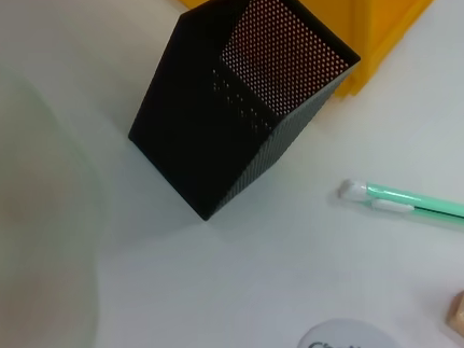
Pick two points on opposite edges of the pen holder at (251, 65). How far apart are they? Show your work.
Real size ≈ 12.7 cm
Edge pixels: (155, 166), (304, 7)
Size in pixels = sqrt((304 - 155)^2 + (166 - 7)^2) = 218 px
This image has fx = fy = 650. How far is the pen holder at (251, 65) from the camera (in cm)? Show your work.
Depth = focal length * real size / size in pixels = 650 * 12.7 / 218 = 37.9 cm
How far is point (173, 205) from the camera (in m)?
0.384
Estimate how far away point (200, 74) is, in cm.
32.4
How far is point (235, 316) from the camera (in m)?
0.355
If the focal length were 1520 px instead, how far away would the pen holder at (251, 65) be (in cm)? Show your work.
Depth = focal length * real size / size in pixels = 1520 * 12.7 / 218 = 88.6 cm
